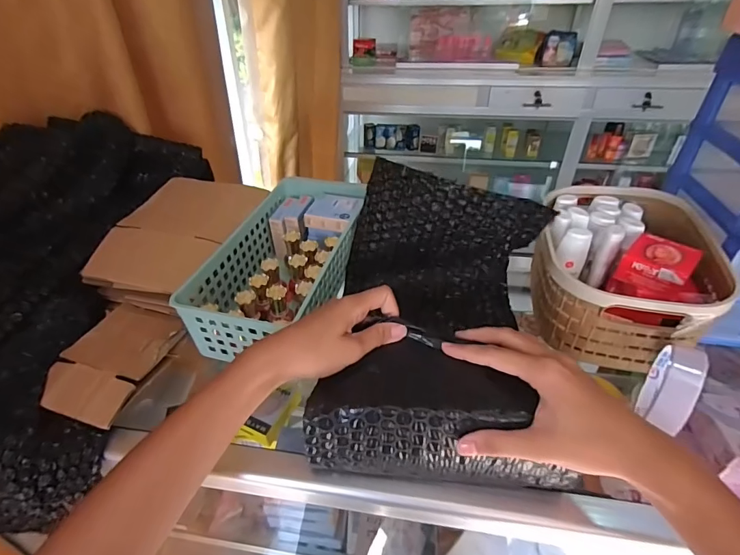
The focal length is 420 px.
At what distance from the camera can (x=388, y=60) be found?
174.5 cm

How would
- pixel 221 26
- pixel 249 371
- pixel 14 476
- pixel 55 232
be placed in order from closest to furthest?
pixel 249 371 → pixel 14 476 → pixel 55 232 → pixel 221 26

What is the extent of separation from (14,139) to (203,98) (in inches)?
12.70

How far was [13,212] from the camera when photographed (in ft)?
1.651

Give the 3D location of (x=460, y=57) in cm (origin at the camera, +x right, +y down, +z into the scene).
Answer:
(36.0, -88.2, 171.0)

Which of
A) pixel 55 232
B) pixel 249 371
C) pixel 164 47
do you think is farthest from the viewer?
pixel 164 47

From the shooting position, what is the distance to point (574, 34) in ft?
5.326

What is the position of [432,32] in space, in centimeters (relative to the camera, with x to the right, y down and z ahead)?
(27.1, -107.6, 186.3)

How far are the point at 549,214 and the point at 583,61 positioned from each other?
1.498 meters

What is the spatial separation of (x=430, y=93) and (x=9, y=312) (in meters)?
1.749

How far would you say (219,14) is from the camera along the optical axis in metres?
1.045

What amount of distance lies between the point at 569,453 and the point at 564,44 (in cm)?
179.3

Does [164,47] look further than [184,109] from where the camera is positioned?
No

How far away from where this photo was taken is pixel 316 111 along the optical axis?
1509 millimetres

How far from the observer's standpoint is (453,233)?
1.583 ft

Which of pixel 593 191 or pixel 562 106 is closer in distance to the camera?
pixel 593 191

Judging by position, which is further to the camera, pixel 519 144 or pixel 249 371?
pixel 519 144

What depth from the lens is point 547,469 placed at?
33.0 cm

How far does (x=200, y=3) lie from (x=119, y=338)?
22.66 inches

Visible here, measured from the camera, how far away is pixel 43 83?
0.522 m

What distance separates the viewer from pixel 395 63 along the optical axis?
1754 mm

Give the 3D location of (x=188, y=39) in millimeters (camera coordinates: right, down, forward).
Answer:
(-304, -397, 680)

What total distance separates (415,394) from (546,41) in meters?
1.789
